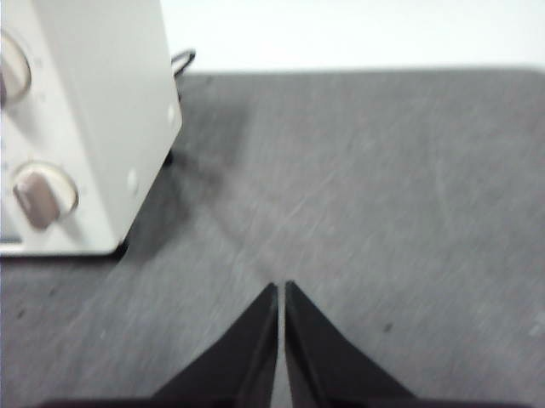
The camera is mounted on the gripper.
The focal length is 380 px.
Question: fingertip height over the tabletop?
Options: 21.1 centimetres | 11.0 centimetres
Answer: 11.0 centimetres

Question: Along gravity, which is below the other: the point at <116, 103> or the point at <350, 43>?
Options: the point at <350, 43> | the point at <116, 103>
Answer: the point at <350, 43>

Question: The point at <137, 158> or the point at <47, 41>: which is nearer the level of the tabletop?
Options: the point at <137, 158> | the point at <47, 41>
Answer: the point at <137, 158>

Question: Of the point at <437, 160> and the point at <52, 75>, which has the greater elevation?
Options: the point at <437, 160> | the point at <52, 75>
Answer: the point at <52, 75>

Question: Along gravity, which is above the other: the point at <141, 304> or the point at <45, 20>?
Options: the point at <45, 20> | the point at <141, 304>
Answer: the point at <45, 20>

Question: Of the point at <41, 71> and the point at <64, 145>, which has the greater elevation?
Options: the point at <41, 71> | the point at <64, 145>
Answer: the point at <41, 71>

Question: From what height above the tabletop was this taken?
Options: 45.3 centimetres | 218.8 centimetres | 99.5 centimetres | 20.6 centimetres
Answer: 20.6 centimetres

